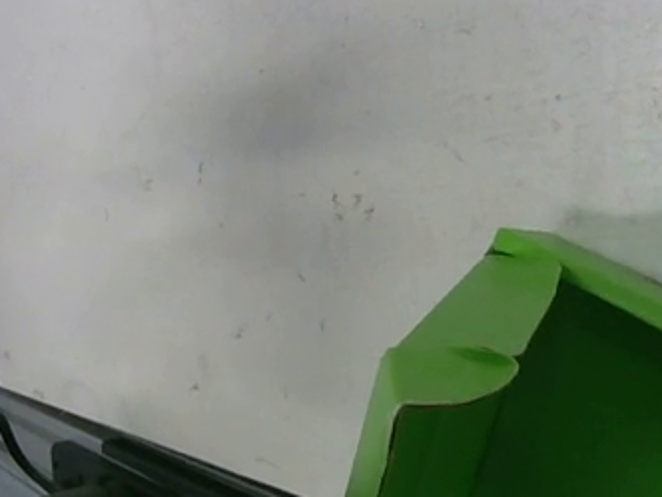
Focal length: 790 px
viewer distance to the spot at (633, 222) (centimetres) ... 20.2
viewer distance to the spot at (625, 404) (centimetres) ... 20.3
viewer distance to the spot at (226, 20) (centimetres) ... 33.5
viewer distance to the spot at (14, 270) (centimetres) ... 58.5
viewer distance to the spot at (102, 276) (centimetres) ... 45.9
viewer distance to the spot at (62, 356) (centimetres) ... 52.1
